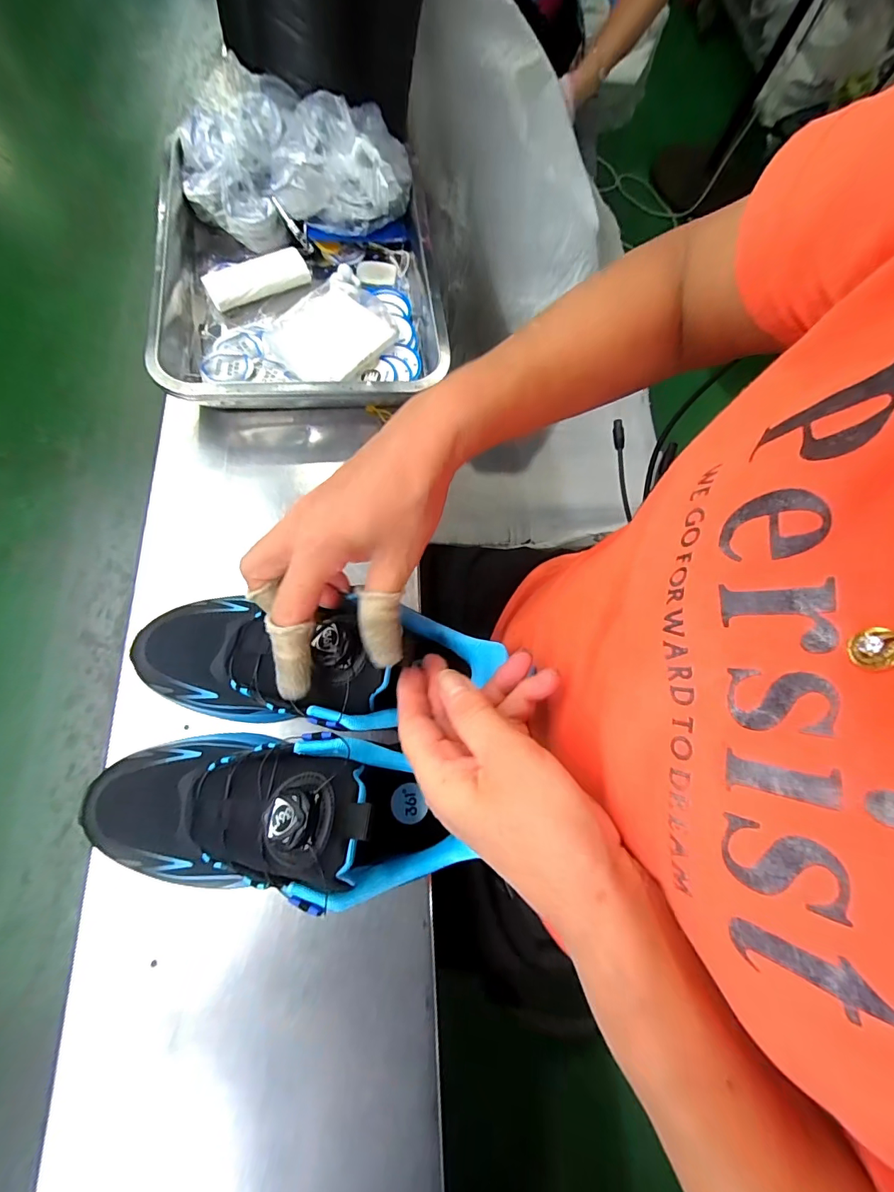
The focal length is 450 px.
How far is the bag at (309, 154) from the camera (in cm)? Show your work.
Endpoints: (181, 154), (408, 155)
Real size ~ 23.3 cm
Size in the image = sqrt((408 - 181)**2 + (155 - 154)**2) = 227 px
Distance = focal length * real size / size in the image = 450 * 23.3 / 227 = 46.2 cm
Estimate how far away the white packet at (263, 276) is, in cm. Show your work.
Endpoints: (206, 296), (305, 262)
Real size ~ 10.8 cm
Size in the image = sqrt((305 - 206)**2 + (296 - 262)**2) = 105 px
Distance = focal length * real size / size in the image = 450 * 10.8 / 105 = 46.3 cm
